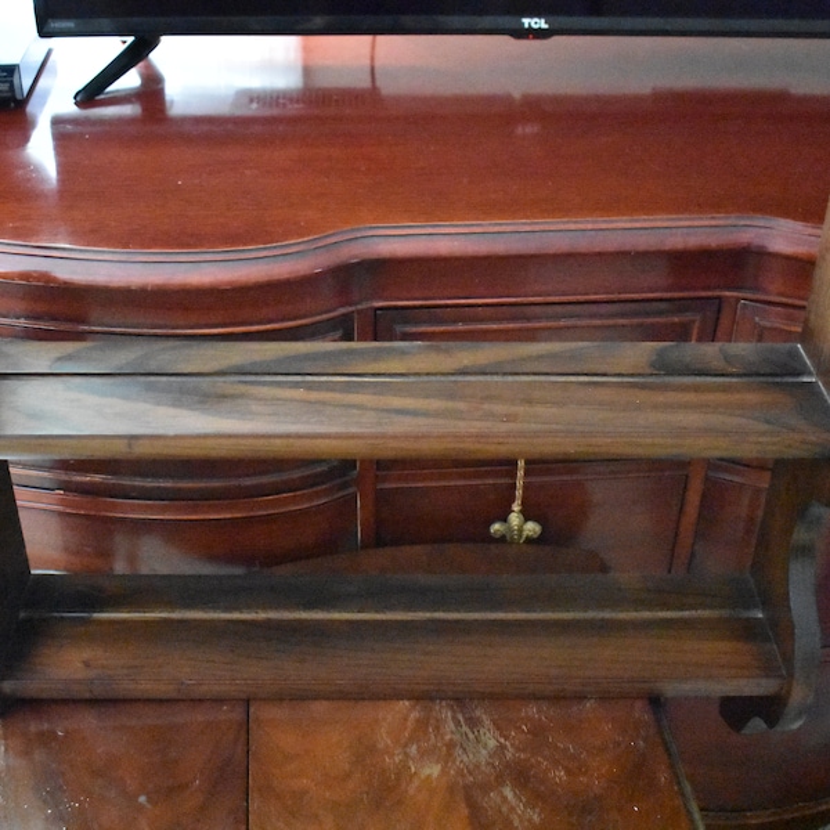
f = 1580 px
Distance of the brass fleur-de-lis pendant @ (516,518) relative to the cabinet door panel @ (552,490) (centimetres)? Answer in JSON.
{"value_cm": 3.0}

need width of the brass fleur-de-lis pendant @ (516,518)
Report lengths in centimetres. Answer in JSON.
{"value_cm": 3.1}

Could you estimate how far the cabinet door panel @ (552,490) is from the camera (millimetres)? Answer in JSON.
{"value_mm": 1043}

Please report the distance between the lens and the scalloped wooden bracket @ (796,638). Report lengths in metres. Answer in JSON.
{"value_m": 0.926}

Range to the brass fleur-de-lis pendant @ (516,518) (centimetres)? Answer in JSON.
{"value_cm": 103.9}

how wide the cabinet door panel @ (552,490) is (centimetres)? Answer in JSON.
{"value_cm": 24.8}

